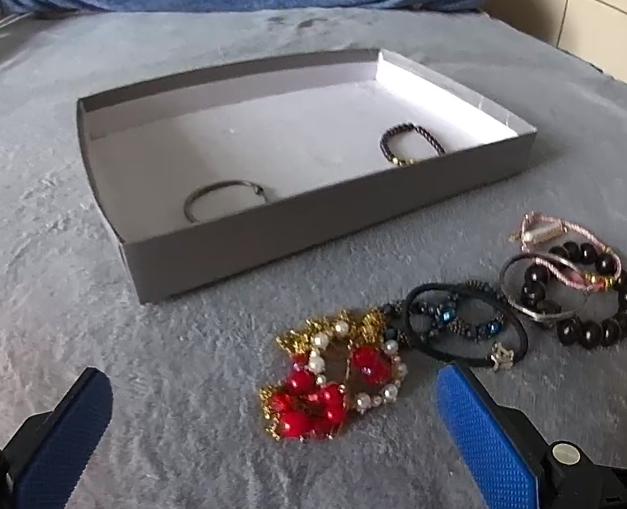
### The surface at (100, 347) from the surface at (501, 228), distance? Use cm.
22.6

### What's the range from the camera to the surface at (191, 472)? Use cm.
12.0

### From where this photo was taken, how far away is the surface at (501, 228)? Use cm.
23.5

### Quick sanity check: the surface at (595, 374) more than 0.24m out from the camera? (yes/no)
no

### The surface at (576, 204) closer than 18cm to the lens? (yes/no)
no

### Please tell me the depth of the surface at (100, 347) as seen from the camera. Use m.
0.152

